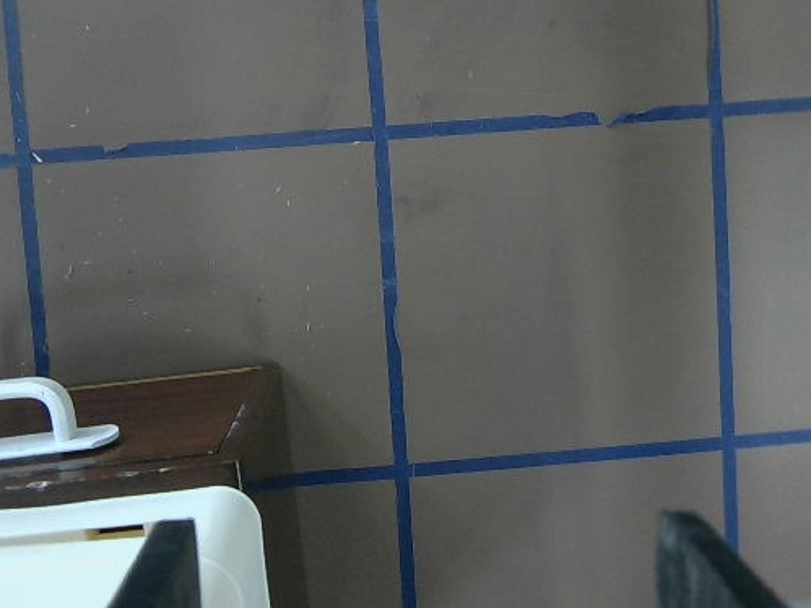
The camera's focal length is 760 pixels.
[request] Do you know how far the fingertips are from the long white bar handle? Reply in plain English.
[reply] I estimate 9.8 inches.
